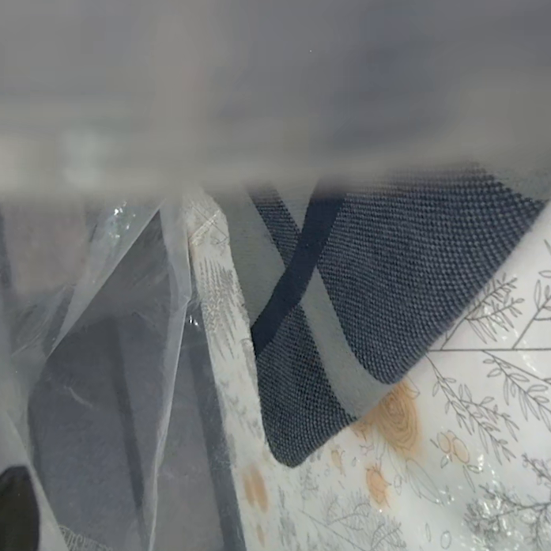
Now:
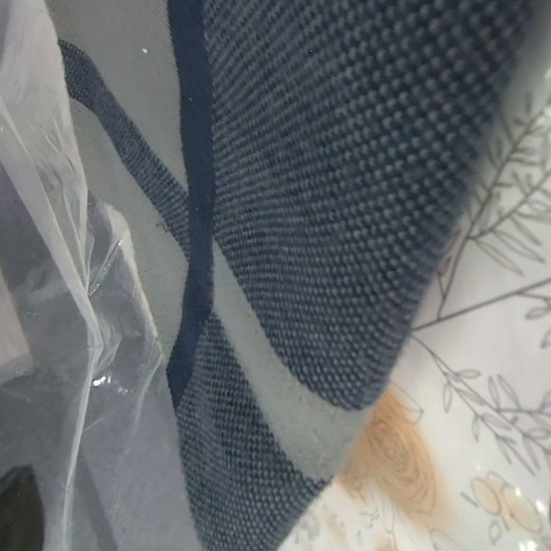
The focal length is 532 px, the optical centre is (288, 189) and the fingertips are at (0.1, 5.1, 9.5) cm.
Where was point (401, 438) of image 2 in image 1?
[402, 405]
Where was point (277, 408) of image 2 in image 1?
[337, 372]
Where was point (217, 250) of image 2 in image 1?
[317, 273]
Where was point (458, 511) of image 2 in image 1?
[426, 449]
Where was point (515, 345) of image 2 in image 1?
[475, 373]
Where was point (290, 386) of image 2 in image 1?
[351, 362]
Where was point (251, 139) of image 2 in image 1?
[364, 238]
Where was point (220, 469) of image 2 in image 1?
[291, 398]
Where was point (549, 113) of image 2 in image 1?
[510, 285]
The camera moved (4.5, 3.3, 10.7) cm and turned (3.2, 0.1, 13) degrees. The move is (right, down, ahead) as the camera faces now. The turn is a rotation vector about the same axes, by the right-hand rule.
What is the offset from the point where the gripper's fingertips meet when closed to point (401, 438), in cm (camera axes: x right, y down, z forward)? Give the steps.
In image 1: (402, 405)
Lens distortion: small, but non-square pixels can throw off triangulation
Estimated depth ≈ 14.4 cm
Right of the camera ≈ 3.0 cm
Down from the camera ≈ 6.3 cm
From the fingertips = (right, down, depth) − fingertips = (3.0, 6.3, 14.4) − (0.1, 5.1, 9.5) = (2.9, 1.2, 4.9) cm
Between the fingers? no
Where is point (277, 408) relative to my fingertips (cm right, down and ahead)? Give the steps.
In image 1: (337, 372)
Lens distortion: small
Without the rotation = (337, 372) rotated by (-3.2, -0.1, -13) degrees = (381, 390)
Shift in x = 381 − 277 = 104 px
Pixels from centre = 381 − 288 = 93 px
Depth = (focal length × move right − pixels from centre × move ahead) ÷ shift = (532 × 4.5 − 93 × 10.7) ÷ 104 = (2394 − 995.1) ÷ 104 = 1398.9 ÷ 104 = 13.5 cm
Right of the camera ≈ -0.3 cm
Down from the camera ≈ 5.2 cm
From the fingertips = (right, down, depth) − fingertips = (-0.3, 5.2, 13.5) − (0.1, 5.1, 9.5) = (-0.4, 0.1, 4.0) cm
Between the fingers? no
